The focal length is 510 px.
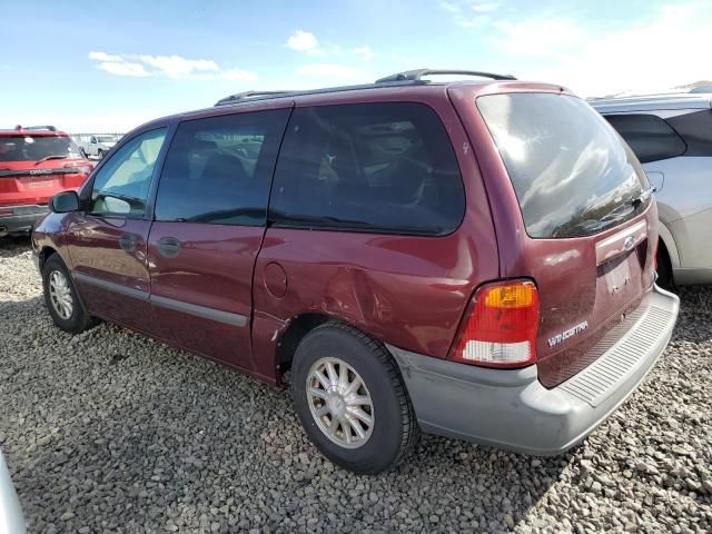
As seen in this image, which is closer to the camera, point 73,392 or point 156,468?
point 156,468

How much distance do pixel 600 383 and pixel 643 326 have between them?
0.66 metres

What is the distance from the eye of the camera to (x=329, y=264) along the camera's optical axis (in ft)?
7.42

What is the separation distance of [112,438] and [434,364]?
1955 mm

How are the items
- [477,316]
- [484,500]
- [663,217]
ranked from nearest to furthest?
[477,316], [484,500], [663,217]

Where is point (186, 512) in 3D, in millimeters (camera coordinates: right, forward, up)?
(-764, 2303, -1105)

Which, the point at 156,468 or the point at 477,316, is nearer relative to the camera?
the point at 477,316

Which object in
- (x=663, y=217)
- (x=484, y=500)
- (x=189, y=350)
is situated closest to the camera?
(x=484, y=500)

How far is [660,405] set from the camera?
114 inches

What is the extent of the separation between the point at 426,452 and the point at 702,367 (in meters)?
2.03

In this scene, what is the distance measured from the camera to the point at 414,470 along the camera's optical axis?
2.49m

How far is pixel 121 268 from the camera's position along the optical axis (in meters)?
3.52

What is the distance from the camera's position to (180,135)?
320 cm

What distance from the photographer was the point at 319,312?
2.35 m

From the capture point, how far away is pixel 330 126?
94.7 inches

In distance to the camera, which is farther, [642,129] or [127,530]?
[642,129]

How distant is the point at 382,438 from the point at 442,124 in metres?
1.37

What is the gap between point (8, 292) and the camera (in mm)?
5766

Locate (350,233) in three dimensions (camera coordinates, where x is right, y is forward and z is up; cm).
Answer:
(-2, 223, 15)

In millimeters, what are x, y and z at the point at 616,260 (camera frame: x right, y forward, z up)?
(1189, 2330, 28)

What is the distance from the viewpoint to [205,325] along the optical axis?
117 inches

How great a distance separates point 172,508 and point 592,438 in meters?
2.09

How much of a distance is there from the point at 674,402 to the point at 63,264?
14.9ft
